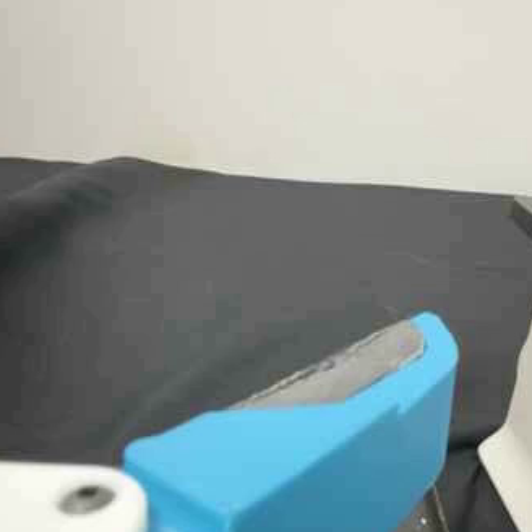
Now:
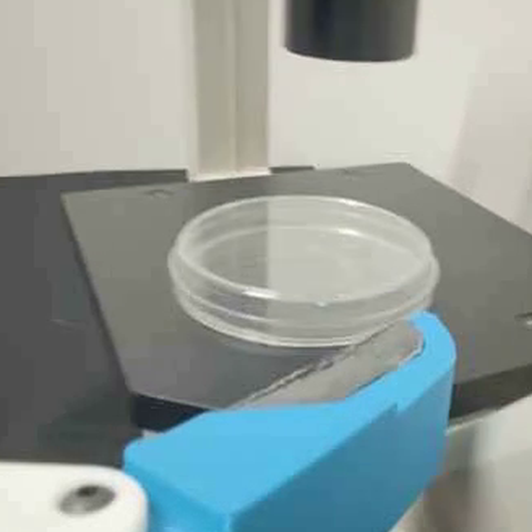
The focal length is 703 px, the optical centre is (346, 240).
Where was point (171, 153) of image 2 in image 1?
[457, 175]
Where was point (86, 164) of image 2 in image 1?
[383, 177]
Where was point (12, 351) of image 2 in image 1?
[364, 324]
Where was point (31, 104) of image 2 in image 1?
[349, 122]
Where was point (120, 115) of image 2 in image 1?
[420, 137]
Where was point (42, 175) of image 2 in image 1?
[346, 183]
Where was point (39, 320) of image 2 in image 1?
[378, 303]
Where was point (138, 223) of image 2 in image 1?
out of view
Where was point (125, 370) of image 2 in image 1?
out of view
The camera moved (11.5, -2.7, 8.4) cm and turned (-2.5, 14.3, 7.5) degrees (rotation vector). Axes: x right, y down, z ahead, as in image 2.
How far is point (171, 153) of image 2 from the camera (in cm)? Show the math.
In image 1: (457, 175)
Lens distortion: small
With the camera's turn undone = (457, 175) rotated by (2.5, -14.3, -7.5) degrees = (270, 142)
Disparity in x = 270 - 171 = 99 px
Pixels from centre = 270 - 346 = -76 px
Depth = (focal length * move right - pixels from centre * move ahead) / disparity = (703 * 11.5 - (-76) * 8.4) / 99 = (8084.5 - (-638.4)) / 99 = 8722.9 / 99 = 88.1 cm
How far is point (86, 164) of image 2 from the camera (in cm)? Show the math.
In image 1: (383, 177)
Lens distortion: small
With the camera's turn undone = (383, 177) rotated by (2.5, -14.3, -7.5) degrees = (195, 152)
Disparity in x = 195 - 86 = 109 px
Pixels from centre = 195 - 346 = -151 px
Depth = (focal length * move right - pixels from centre * move ahead) / disparity = (703 * 11.5 - (-151) * 8.4) / 109 = (8084.5 - (-1268.4)) / 109 = 9352.9 / 109 = 85.8 cm
